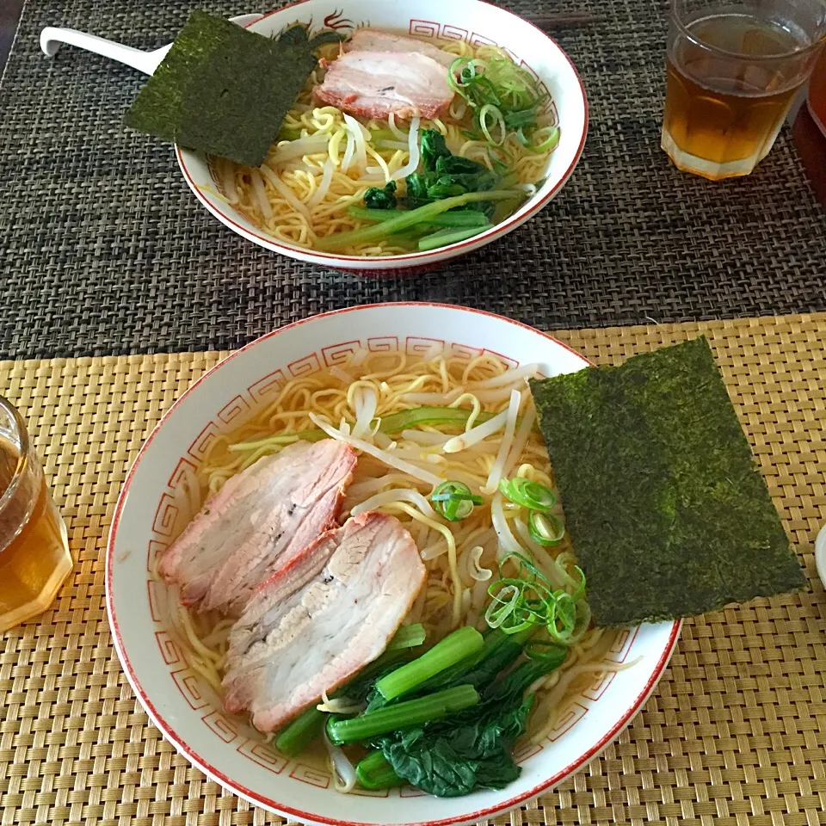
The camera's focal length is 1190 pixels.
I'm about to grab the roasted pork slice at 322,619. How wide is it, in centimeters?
around 5 cm
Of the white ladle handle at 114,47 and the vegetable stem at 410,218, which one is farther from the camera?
the white ladle handle
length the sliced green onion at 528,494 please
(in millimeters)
around 22 mm
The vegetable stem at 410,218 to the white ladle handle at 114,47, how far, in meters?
around 0.22 m
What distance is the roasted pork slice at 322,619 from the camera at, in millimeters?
around 425 mm
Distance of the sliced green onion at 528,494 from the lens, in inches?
around 17 in
